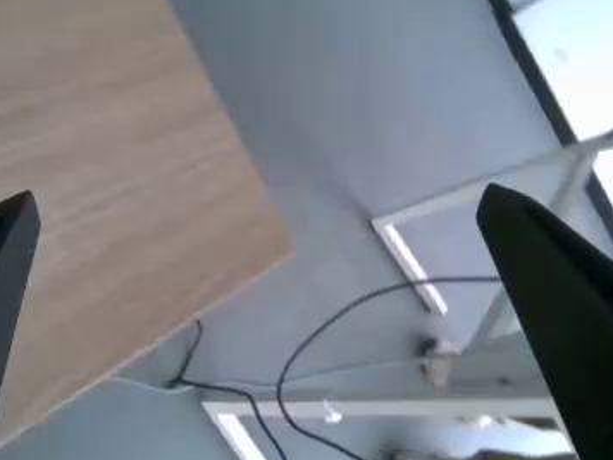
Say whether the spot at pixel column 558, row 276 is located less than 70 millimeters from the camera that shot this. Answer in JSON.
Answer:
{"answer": false}
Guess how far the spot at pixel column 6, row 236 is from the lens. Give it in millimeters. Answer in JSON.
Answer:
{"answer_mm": 95}
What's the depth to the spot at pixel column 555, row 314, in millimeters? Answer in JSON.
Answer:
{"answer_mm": 102}
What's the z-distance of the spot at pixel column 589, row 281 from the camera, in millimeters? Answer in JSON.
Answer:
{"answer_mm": 97}
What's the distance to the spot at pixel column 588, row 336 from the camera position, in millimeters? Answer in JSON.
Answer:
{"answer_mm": 93}
